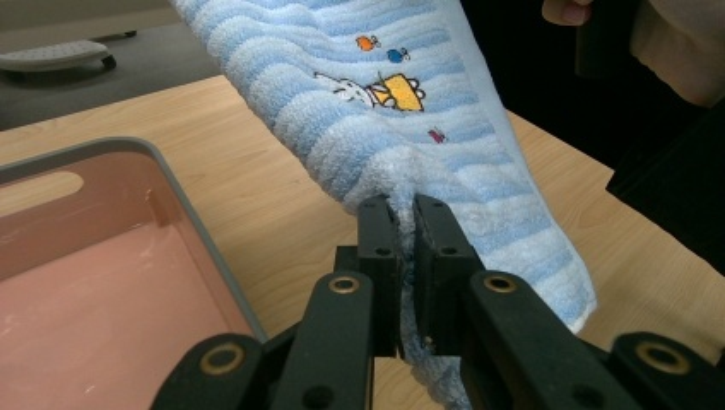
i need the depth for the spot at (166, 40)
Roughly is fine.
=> around 184 centimetres
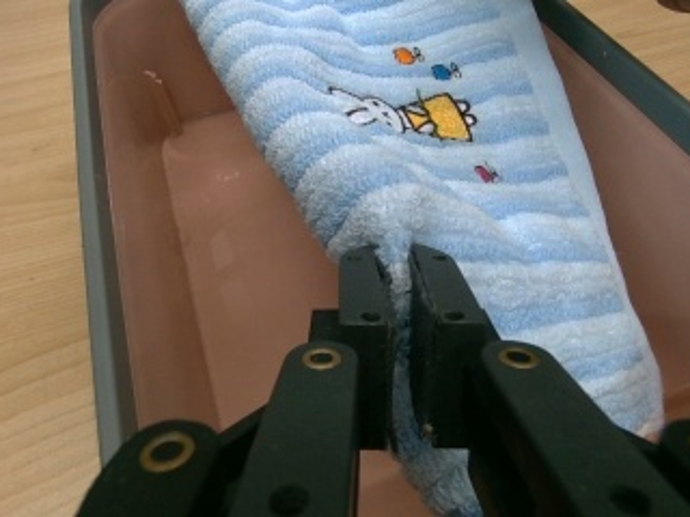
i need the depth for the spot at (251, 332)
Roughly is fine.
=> around 20 centimetres
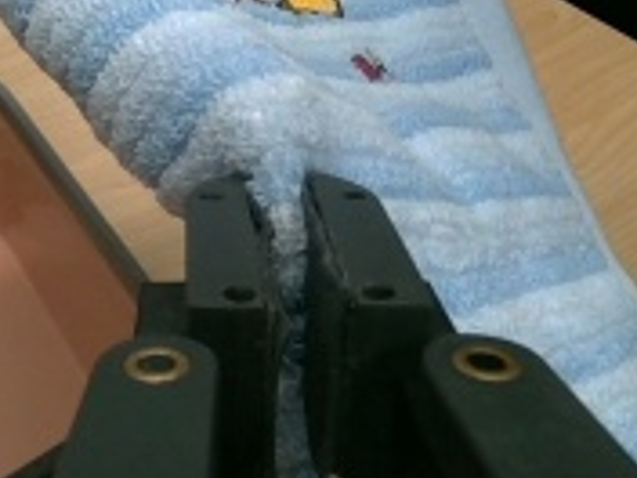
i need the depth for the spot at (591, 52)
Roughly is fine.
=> around 54 centimetres
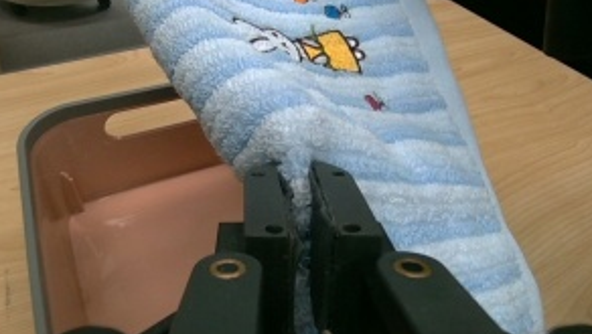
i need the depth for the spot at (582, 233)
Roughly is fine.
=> around 38 centimetres
